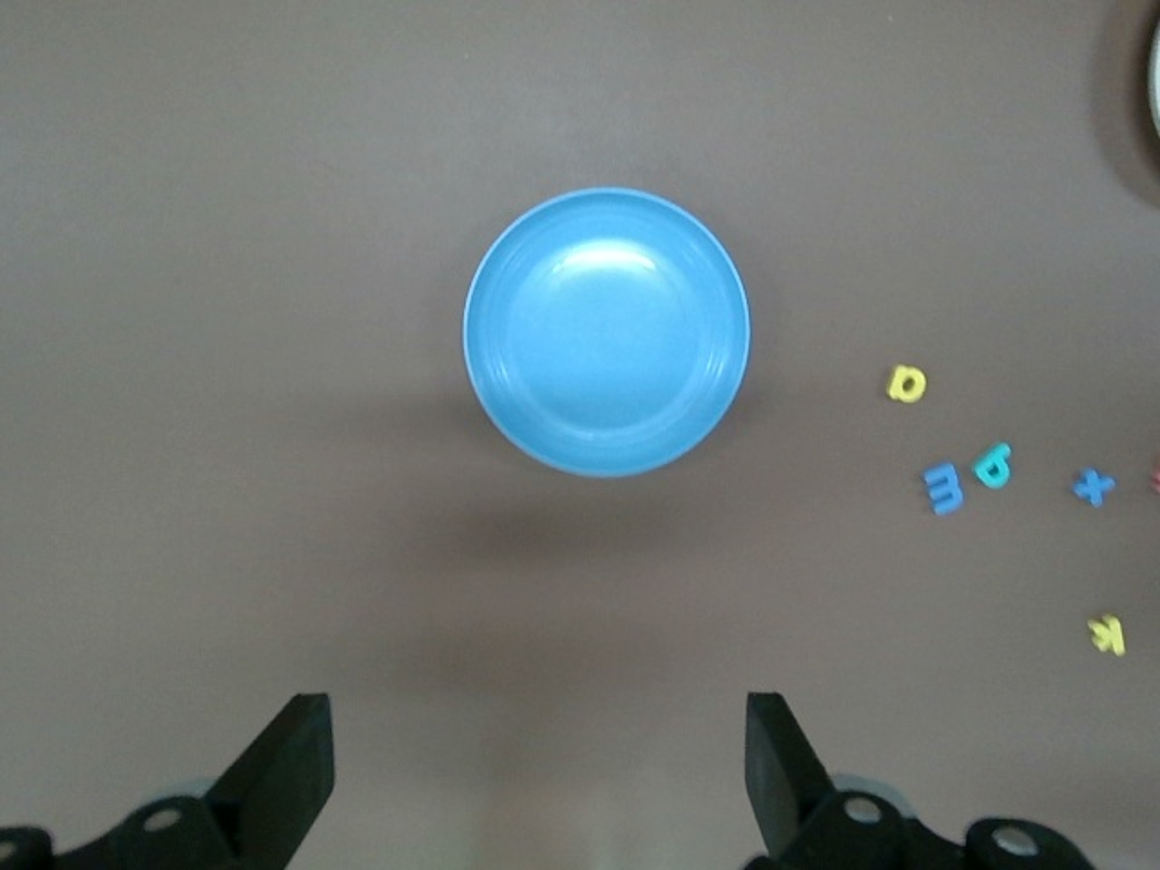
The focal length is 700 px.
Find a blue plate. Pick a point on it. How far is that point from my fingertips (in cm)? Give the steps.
Where the fingertips would meet: at (541, 708), depth ≈ 16.4 cm
Blue plate: at (606, 316), depth ≈ 49.7 cm
Ahead = object depth − fingertip depth = 49.7 − 16.4 = 33.3 cm
Right of the fingertips ≈ 2.5 cm
Down from the fingertips ≈ -15.2 cm
Total distance = √(ahead² + right² + down²) = √(33.3² + 2.5² + (-15.2)²) = 36.7 cm
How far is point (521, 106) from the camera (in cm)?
46.7
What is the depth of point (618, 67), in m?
0.463
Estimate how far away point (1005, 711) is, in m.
0.597
